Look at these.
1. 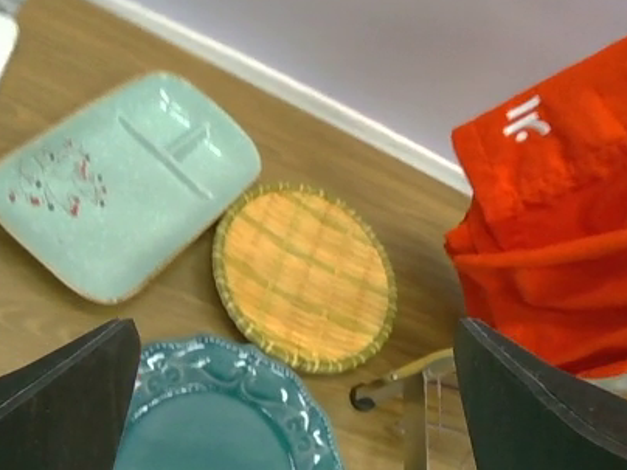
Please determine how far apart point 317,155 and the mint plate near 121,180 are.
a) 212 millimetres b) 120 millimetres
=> a
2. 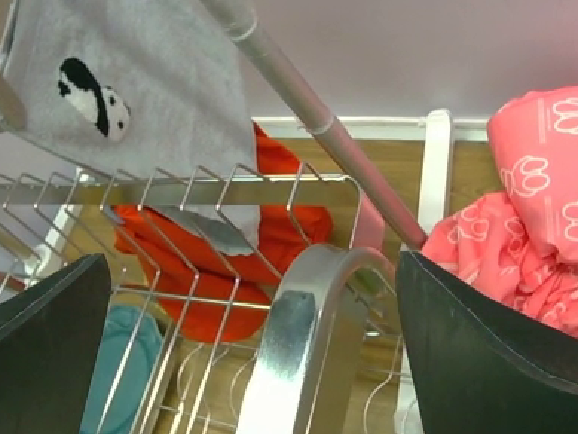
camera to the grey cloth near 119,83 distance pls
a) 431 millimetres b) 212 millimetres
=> a
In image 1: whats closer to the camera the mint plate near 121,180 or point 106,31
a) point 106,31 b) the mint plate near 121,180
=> b
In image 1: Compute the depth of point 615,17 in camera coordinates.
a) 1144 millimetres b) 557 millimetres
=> b
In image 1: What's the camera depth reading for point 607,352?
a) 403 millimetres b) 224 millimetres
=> a
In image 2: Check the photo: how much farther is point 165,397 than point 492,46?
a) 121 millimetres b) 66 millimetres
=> a
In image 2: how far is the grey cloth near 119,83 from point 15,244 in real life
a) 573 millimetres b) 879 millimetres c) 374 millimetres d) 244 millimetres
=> a
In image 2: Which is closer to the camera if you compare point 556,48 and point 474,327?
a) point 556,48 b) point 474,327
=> b
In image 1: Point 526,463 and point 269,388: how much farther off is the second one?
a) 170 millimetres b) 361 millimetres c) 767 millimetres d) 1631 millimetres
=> b
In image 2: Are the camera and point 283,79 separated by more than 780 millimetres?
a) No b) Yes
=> a
